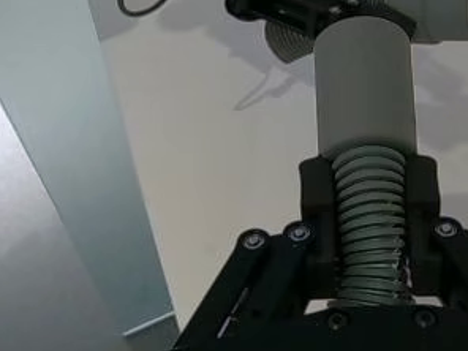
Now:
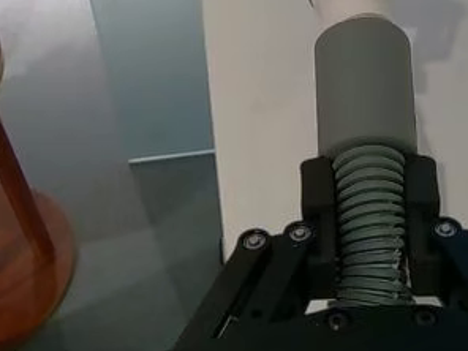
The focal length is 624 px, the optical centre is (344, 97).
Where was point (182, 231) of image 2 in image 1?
out of view
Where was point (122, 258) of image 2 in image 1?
out of view
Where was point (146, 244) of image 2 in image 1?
out of view
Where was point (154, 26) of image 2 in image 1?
[112, 189]
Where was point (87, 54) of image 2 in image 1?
[56, 236]
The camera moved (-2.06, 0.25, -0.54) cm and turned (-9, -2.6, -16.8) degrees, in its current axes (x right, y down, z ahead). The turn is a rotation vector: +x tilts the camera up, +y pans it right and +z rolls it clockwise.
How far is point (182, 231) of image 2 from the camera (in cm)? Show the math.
In image 1: out of view, so can't triangulate
Depth by eye ≈ 130.4 cm
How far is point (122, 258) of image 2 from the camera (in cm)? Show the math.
In image 1: out of view, so can't triangulate
Depth by eye ≈ 126.6 cm
